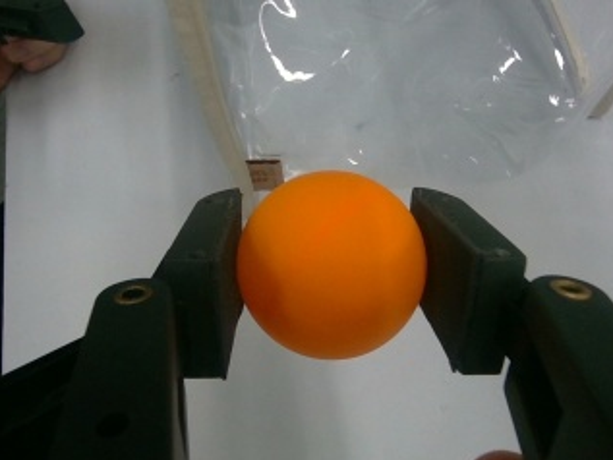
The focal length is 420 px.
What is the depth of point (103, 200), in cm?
28.2
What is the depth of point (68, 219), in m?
0.28
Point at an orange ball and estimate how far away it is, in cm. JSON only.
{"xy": [329, 246], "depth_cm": 8.6}
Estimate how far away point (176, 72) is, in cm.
30.7
